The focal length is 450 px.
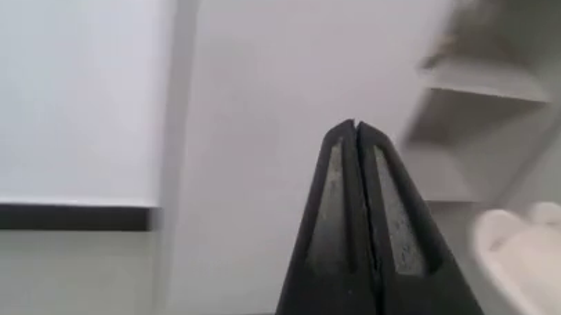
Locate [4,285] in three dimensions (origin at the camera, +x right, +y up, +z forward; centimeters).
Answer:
(-43.1, -20.1, 73.6)

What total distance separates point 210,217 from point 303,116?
0.464ft

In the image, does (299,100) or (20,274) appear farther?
(20,274)

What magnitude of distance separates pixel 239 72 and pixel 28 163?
0.418 m

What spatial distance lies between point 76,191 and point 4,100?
0.161 m

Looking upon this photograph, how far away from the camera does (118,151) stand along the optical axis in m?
0.644

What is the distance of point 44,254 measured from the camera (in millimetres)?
756

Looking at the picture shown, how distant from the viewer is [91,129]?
0.616 meters

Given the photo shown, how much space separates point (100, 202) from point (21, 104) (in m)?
0.185

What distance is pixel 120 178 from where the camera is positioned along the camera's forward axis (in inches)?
26.51

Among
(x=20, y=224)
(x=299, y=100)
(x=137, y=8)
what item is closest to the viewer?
(x=299, y=100)

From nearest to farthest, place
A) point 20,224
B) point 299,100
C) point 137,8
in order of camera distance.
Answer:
1. point 299,100
2. point 137,8
3. point 20,224

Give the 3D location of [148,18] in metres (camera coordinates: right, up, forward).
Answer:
(-0.157, 0.166, 0.550)

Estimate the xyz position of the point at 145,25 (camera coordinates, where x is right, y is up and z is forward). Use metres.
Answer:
(-0.162, 0.159, 0.555)

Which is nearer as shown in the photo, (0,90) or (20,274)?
(0,90)

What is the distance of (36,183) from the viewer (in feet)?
2.122

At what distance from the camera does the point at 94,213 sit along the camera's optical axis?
0.718m

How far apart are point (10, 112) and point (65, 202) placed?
160 millimetres

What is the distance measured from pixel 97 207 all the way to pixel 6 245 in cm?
14.6

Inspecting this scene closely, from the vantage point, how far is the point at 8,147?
605 millimetres

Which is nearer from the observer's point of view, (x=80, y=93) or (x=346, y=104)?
(x=346, y=104)

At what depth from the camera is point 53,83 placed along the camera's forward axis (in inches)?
22.41

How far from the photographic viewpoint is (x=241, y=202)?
0.444 m
